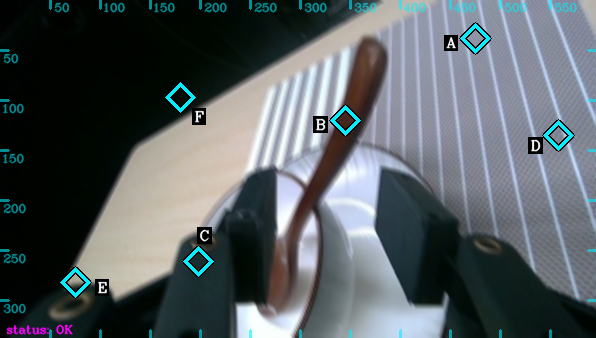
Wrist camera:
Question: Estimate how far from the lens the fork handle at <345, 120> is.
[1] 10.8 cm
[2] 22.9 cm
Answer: [1]

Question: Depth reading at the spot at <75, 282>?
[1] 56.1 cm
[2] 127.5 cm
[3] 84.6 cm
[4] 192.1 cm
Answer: [1]

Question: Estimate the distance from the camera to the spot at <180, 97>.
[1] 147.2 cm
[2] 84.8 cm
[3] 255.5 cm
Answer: [1]

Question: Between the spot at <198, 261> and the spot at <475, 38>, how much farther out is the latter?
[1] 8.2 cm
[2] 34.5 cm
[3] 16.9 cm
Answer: [3]

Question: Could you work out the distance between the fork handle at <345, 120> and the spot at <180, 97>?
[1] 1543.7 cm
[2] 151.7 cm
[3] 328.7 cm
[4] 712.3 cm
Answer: [2]

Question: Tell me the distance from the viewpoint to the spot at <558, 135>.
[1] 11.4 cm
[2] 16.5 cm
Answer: [2]

